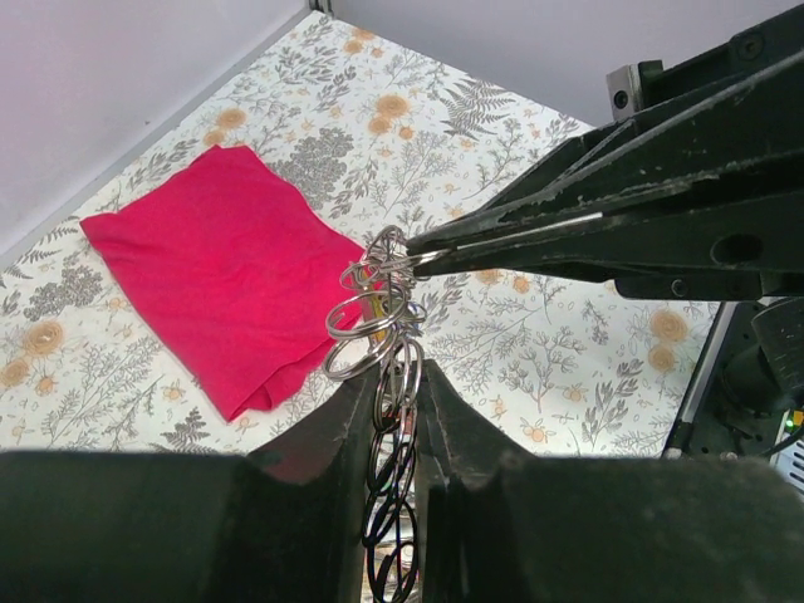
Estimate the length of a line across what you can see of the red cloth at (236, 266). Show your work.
True span ≈ 21.6 cm
Edges: (156, 333), (308, 208)
Span in the image = sqrt((308 - 156)^2 + (333 - 208)^2) = 197 px
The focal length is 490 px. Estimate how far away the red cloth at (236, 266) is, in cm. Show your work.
Depth = focal length * true span / span in the image = 490 * 21.6 / 197 = 53.7 cm
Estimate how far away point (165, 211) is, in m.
0.57
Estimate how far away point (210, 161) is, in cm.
60.2
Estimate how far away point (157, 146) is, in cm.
63.9
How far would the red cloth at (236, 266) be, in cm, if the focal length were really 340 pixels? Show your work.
Depth = focal length * true span / span in the image = 340 * 21.6 / 197 = 37.3 cm
